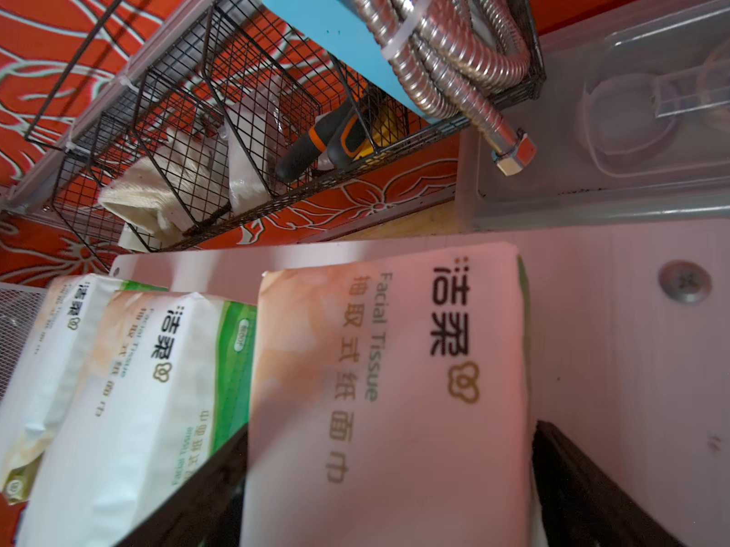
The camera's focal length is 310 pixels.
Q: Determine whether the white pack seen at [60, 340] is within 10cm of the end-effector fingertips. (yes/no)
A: No
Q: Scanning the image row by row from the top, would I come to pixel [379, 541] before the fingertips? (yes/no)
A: No
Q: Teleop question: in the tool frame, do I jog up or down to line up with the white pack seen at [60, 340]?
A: Down
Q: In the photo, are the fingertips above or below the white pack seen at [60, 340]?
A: Below
